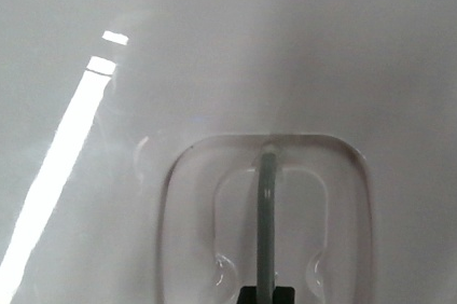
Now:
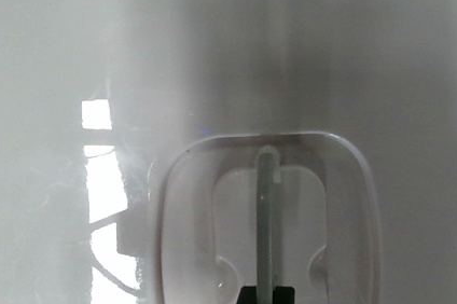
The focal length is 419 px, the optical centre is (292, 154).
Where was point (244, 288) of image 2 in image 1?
on the gripper
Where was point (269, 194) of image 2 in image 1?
moved
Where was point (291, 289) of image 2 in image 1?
on the gripper
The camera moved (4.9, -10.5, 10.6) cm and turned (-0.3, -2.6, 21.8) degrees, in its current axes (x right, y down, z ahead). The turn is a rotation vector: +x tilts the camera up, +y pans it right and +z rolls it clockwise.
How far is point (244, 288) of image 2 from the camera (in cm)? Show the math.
Match in image 1: it moves with the camera, so can't triangulate
Depth by eye ≈ 16.0 cm
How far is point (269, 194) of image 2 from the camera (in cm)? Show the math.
Match in image 1: it moved, so can't triangulate
Depth by eye ≈ 17.2 cm
